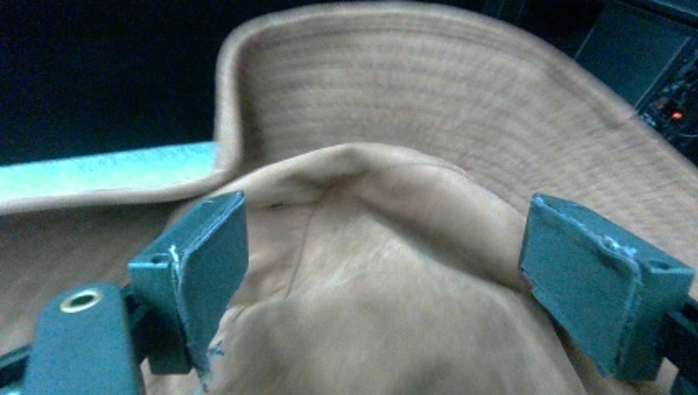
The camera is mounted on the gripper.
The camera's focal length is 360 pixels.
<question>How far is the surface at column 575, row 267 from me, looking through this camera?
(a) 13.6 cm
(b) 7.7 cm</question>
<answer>(b) 7.7 cm</answer>
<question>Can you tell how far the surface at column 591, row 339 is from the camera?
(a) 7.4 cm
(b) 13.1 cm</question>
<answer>(a) 7.4 cm</answer>
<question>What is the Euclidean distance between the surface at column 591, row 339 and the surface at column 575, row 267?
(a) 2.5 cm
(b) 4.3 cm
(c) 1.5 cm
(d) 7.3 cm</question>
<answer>(c) 1.5 cm</answer>
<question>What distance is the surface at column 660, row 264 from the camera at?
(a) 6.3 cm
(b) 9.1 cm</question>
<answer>(a) 6.3 cm</answer>
